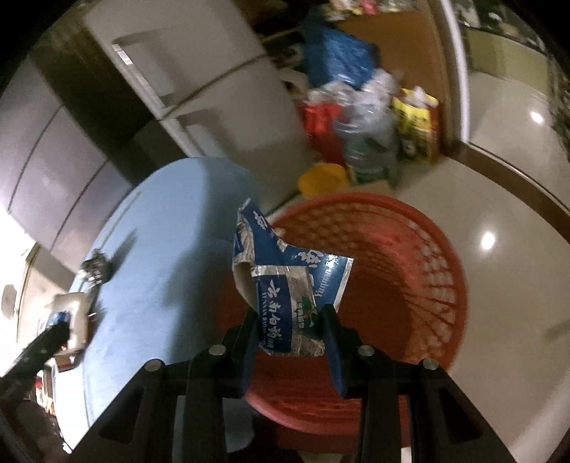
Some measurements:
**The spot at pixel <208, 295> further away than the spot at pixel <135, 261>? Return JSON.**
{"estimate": false}

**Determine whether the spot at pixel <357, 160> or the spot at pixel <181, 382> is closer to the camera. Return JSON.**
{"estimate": "spot at pixel <181, 382>"}

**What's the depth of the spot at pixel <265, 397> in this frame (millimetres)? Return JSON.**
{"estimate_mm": 158}

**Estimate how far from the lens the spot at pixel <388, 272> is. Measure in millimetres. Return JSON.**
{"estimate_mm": 275}

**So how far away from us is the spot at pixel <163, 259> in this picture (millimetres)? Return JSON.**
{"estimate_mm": 241}

